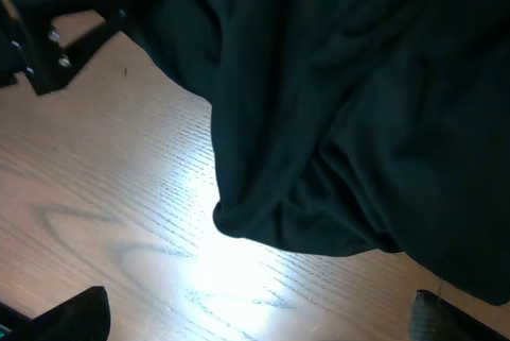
Give the vertical distance between the gripper's pointing direction and the black fabric near (407, 134) in the hand-mounted camera view. Report lengths in inches. up 0.3 inches
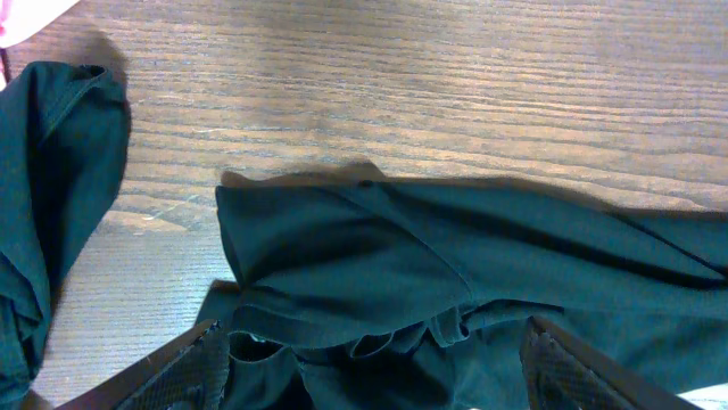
Give the vertical distance between the gripper's pointing direction and the dark cloth near (64, 114) in the hand-mounted camera view. Report lengths in inches. up 1.2 inches
